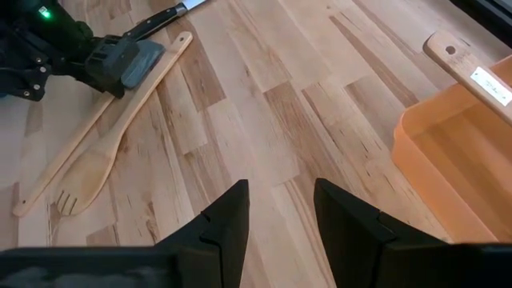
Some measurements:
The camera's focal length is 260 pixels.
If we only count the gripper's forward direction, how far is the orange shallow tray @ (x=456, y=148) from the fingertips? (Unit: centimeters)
approx. 15.0 centimeters
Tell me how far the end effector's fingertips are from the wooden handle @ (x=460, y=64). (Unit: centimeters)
approx. 20.3 centimeters
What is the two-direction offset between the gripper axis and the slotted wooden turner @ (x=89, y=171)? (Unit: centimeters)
left by 23.1 centimeters and down by 9.3 centimeters
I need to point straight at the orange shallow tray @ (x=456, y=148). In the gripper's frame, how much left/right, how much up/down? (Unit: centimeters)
right by 18.9 centimeters and down by 4.2 centimeters
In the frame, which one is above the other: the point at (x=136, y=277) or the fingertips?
the fingertips
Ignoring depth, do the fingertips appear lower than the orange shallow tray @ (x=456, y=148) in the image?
yes
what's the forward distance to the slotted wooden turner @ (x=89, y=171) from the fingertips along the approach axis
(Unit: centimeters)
approx. 19.7 centimeters
